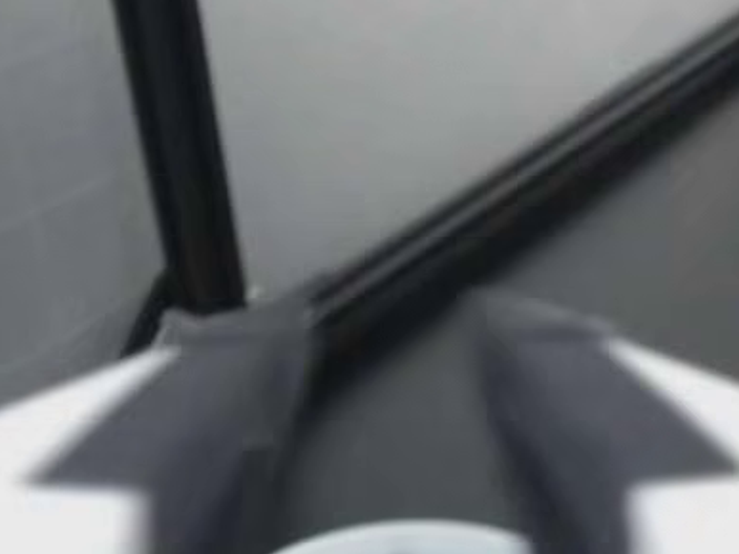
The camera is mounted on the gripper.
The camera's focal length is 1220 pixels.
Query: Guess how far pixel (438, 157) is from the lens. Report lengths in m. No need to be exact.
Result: 0.55 meters
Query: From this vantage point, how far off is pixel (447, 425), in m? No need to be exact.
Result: 0.43 meters
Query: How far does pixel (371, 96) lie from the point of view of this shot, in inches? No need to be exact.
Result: 20 inches
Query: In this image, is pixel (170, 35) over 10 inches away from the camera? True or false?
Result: true
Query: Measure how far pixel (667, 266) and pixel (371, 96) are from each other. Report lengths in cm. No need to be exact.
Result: 14 centimeters
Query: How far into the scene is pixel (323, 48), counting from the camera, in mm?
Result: 472 millimeters
